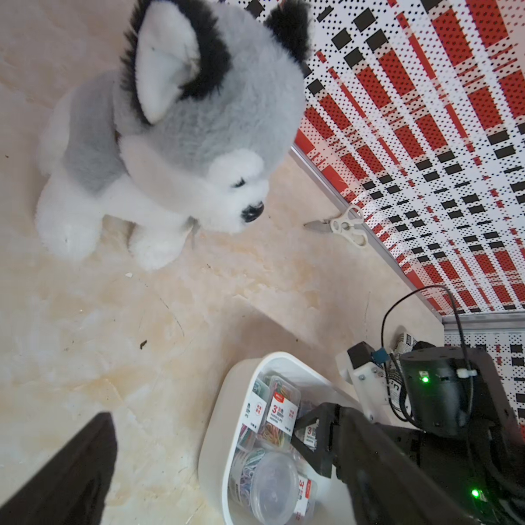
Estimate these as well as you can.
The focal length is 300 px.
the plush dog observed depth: 14.4cm
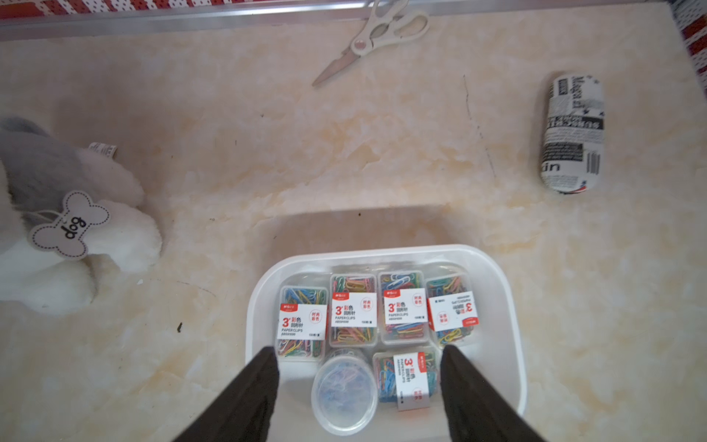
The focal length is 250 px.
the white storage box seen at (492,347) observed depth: 25.9cm
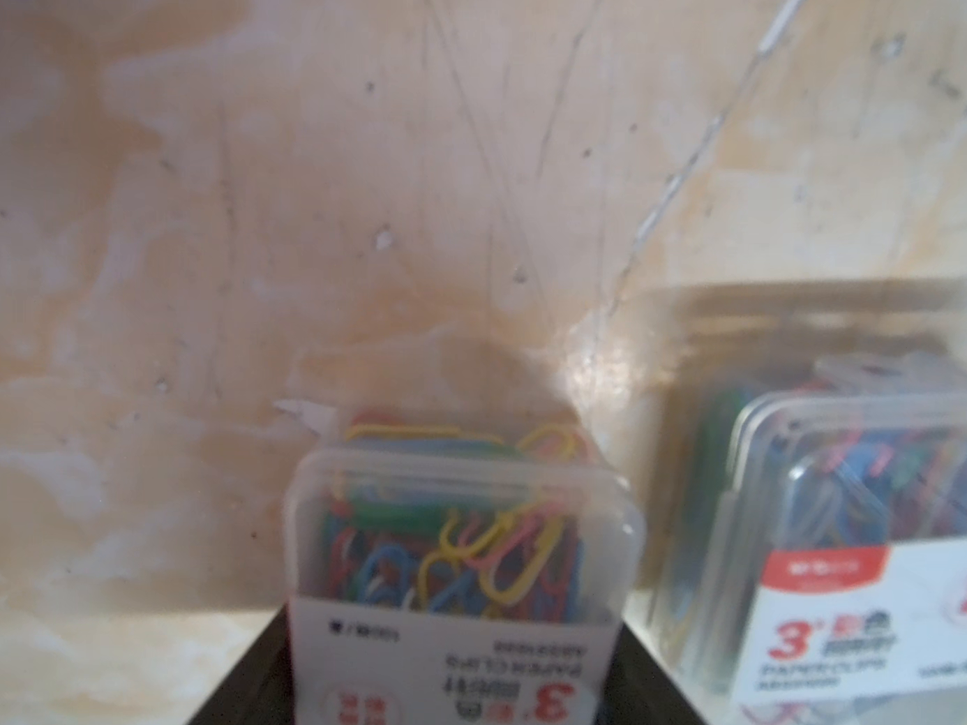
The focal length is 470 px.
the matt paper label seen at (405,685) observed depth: 7.5cm
